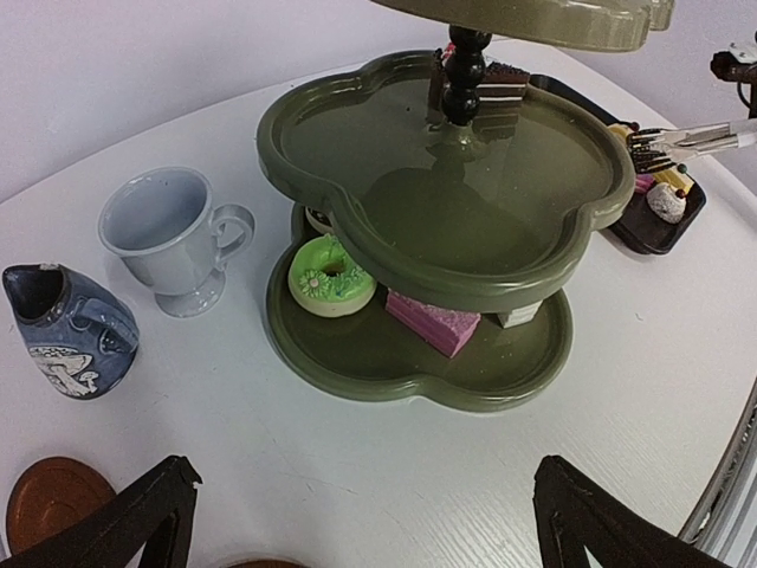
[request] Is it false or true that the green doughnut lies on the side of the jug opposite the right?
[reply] false
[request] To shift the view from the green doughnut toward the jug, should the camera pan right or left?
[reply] left
